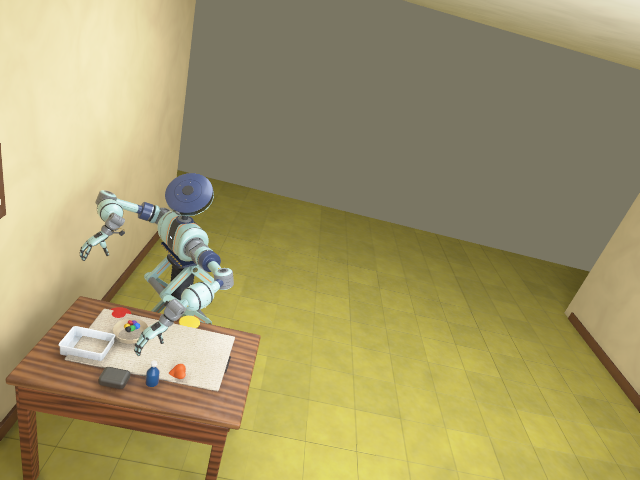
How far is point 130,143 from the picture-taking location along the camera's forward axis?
3.266 meters

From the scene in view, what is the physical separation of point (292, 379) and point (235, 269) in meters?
1.480

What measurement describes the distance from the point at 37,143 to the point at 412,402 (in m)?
3.002

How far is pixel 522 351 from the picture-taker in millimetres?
4434

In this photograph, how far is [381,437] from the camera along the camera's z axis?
306.8 cm

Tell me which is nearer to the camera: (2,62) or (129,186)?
(2,62)

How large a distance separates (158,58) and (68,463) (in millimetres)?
2808

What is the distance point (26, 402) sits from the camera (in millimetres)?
1982

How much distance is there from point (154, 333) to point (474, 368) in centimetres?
305.8

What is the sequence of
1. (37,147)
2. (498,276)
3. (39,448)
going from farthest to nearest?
1. (498,276)
2. (39,448)
3. (37,147)

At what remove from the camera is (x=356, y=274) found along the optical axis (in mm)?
4949

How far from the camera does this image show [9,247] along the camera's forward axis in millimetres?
2102

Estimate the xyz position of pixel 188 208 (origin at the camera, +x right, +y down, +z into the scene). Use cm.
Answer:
(-73.3, -17.6, 246.5)

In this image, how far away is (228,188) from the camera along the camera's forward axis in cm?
614.3

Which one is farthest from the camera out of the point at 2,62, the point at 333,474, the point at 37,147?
the point at 333,474

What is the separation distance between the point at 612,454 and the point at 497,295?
2.136m

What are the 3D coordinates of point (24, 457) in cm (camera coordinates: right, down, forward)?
(-144.8, 106.6, 216.7)

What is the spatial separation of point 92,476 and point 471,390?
284.4cm

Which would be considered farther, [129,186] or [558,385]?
[558,385]

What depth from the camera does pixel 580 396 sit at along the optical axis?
4030mm

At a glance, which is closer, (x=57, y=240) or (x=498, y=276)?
(x=57, y=240)

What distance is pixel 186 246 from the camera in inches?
98.29

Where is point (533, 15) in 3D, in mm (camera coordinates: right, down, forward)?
(1136, -1194, 2352)
